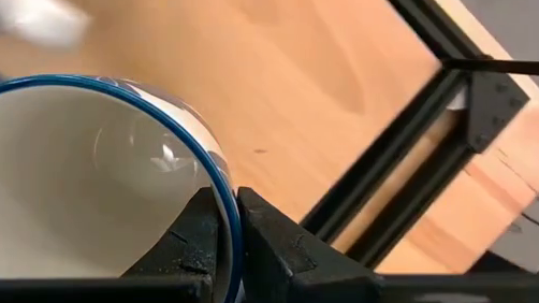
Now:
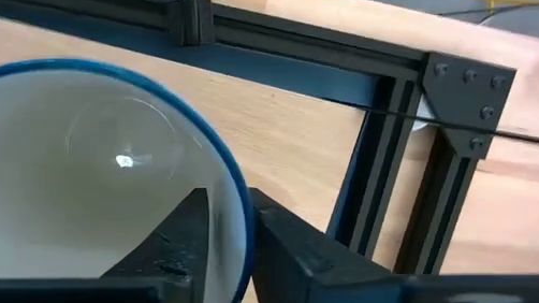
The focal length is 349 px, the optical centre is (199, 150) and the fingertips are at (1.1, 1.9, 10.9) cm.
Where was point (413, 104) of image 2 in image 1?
[456, 90]
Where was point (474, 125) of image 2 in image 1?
[484, 126]
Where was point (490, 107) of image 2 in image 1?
[502, 117]
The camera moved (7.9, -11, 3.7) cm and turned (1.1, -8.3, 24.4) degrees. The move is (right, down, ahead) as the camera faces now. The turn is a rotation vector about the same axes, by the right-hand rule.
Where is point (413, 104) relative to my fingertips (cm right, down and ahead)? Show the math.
Match in image 1: (456, 90)
Lens distortion: small
With the camera's turn undone = (456, 90) rotated by (-1.1, 8.3, -24.4) degrees = (485, -34)
Parallax in y = -34 - 104 = -138 px
Pixels from centre = -34 - 150 = -184 px
Depth = (focal length * move down - pixels from centre * move ahead) / parallax = (349 * (-11) - (-184) * 3.7) / (-138) = (-3839 - (-680.8)) / (-138) = -3158.2 / (-138) = 22.9 cm
Right of the camera: about 14.2 cm
Down from the camera: about -3.0 cm
Offset = (right, down, depth) - fingertips = (14.2, -3.0, 22.9) - (1.1, 1.9, 10.9) = (13.1, -4.9, 12.0) cm
Between the fingers? no
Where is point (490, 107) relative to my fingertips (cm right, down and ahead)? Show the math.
Match in image 1: (502, 117)
Lens distortion: small
With the camera's turn undone = (502, 117) rotated by (-1.1, 8.3, -24.4) degrees = (552, -32)
Parallax in y = -32 - 107 = -139 px
Pixels from centre = -32 - 150 = -182 px
Depth = (focal length * move down - pixels from centre * move ahead) / parallax = (349 * (-11) - (-182) * 3.7) / (-139) = (-3839 - (-673.4)) / (-139) = -3165.6 / (-139) = 22.8 cm
Right of the camera: about 19.2 cm
Down from the camera: about -2.8 cm
Offset = (right, down, depth) - fingertips = (19.2, -2.8, 22.8) - (1.1, 1.9, 10.9) = (18.1, -4.7, 11.9) cm
Between the fingers? no
